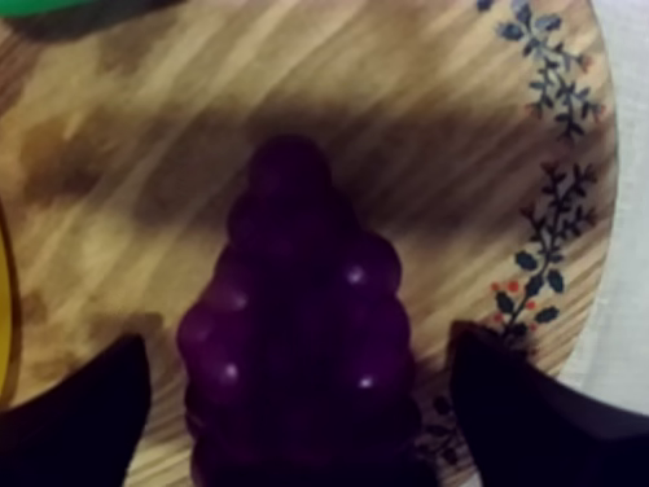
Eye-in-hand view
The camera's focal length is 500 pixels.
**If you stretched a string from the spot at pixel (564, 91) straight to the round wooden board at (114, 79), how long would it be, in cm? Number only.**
13.2

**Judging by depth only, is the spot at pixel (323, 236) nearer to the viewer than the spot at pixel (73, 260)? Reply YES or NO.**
YES

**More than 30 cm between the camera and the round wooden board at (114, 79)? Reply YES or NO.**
NO

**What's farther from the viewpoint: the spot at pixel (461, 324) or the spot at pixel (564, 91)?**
spot at pixel (461, 324)

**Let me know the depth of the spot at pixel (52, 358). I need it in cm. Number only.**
16.8

